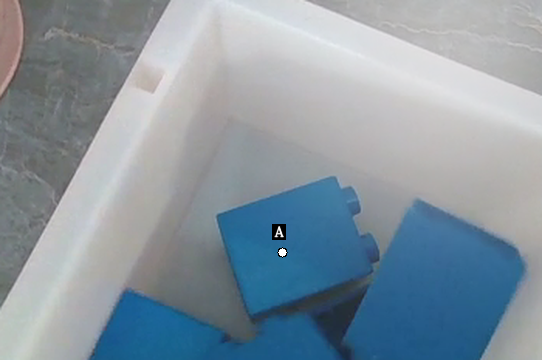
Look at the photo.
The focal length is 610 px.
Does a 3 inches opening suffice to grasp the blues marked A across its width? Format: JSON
{"value": true}
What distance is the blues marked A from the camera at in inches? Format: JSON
{"value_in": 7.0}
